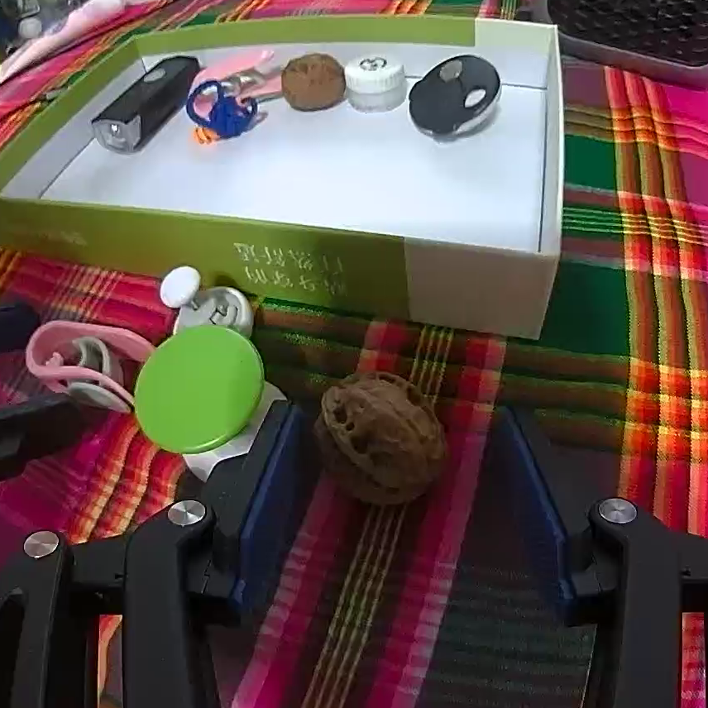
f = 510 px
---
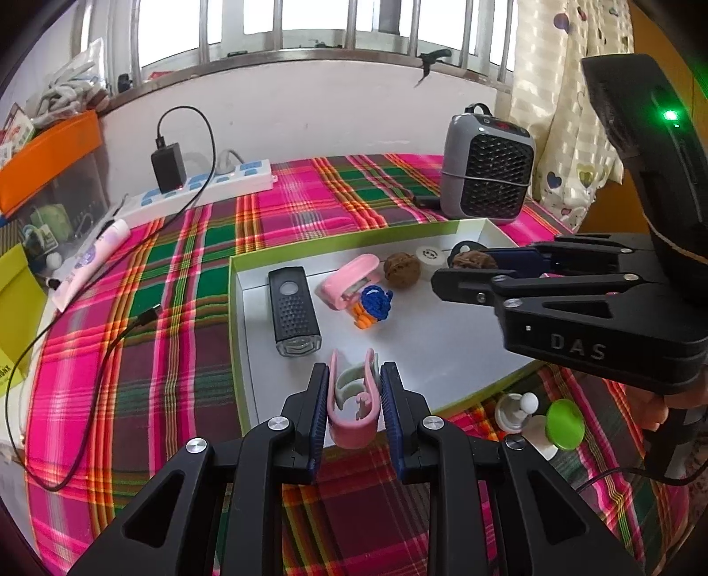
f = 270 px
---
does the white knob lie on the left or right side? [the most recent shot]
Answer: right
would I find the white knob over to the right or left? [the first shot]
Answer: left
